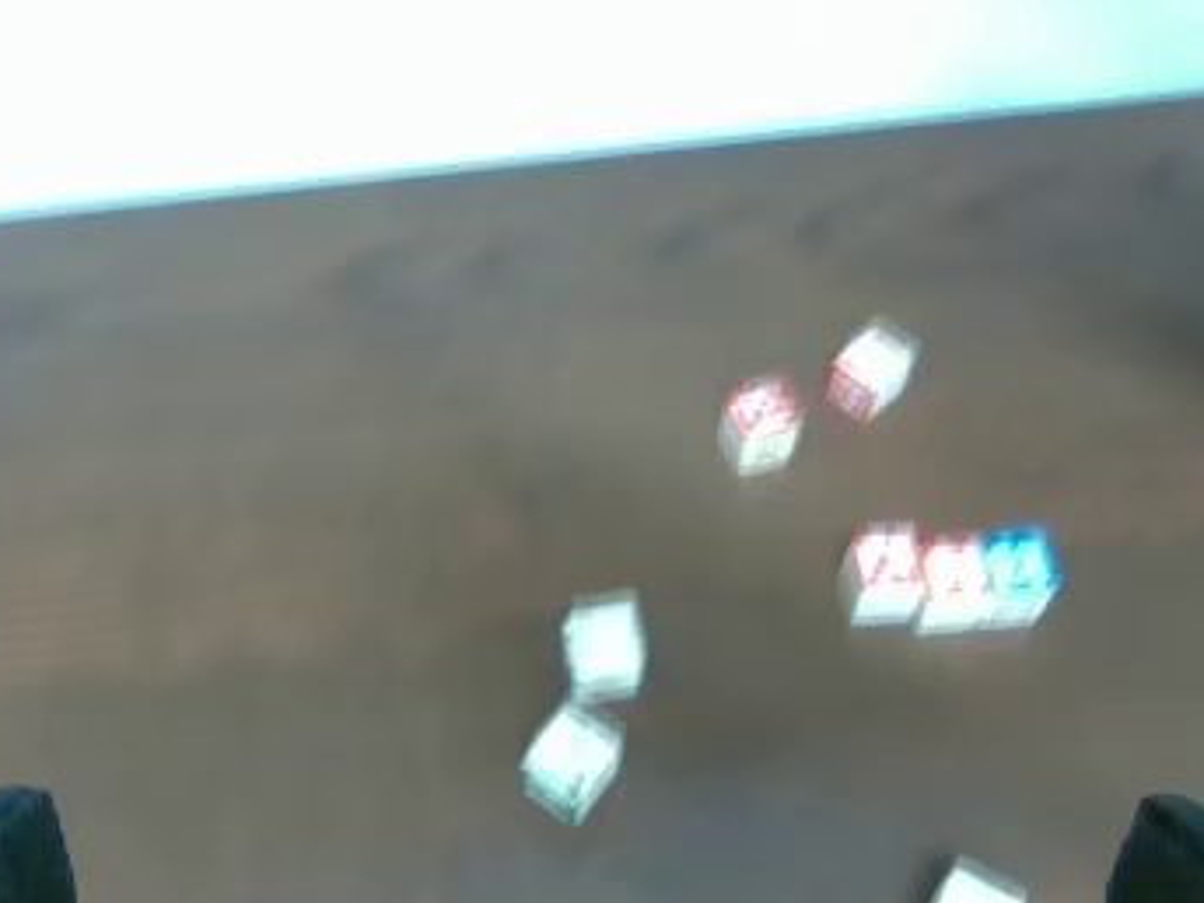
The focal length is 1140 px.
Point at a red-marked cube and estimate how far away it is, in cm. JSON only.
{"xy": [887, 589], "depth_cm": 53.2}
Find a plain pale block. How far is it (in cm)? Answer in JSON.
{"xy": [607, 642], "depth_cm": 51.2}
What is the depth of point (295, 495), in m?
0.600
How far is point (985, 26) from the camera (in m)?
0.773
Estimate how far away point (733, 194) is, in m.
0.744
